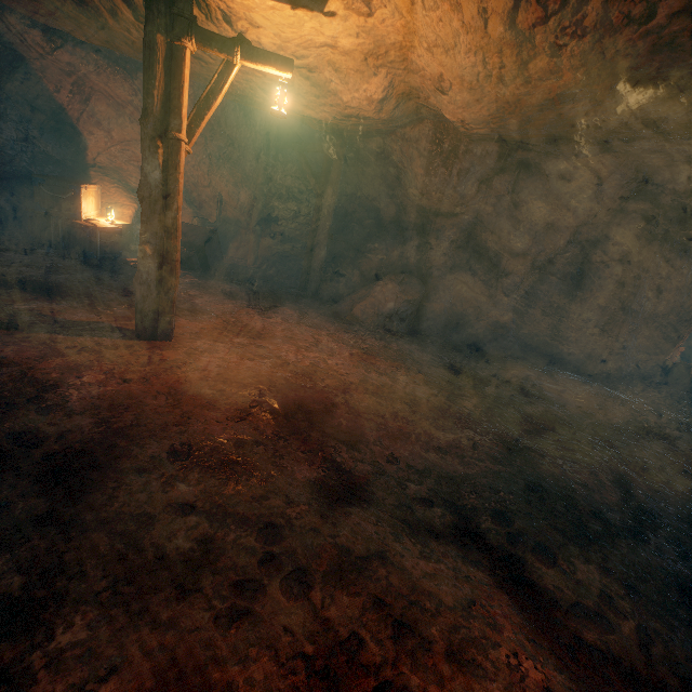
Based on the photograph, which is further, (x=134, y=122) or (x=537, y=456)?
(x=134, y=122)

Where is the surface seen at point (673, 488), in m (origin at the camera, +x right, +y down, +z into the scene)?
(4.54, 1.97, 4.80)

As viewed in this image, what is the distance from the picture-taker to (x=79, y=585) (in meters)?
2.06

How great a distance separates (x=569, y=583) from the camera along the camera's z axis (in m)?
2.85

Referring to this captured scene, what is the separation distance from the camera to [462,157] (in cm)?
791

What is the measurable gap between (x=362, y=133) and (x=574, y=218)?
5747 mm

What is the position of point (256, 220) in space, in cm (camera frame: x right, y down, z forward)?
(-313, -442, 1215)

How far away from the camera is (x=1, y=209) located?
9.97 m

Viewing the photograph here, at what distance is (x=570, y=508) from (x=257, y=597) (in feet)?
10.7

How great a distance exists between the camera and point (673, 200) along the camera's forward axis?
7.91m

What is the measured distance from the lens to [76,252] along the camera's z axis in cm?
876

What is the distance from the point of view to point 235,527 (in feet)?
8.52

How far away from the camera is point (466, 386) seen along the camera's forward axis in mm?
6469

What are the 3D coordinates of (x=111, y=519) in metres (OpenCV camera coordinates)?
(-1.69, 1.25, 2.50)

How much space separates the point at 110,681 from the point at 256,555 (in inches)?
36.0

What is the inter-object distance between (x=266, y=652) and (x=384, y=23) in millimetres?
6902

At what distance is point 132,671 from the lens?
69.9 inches

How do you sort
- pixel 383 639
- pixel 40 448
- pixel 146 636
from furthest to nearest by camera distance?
1. pixel 40 448
2. pixel 383 639
3. pixel 146 636

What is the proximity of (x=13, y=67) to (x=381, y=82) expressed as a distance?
1011cm

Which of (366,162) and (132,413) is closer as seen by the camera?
(132,413)

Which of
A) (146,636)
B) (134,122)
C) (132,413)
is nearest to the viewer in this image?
(146,636)

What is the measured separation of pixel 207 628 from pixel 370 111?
7924mm

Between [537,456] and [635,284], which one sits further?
[635,284]
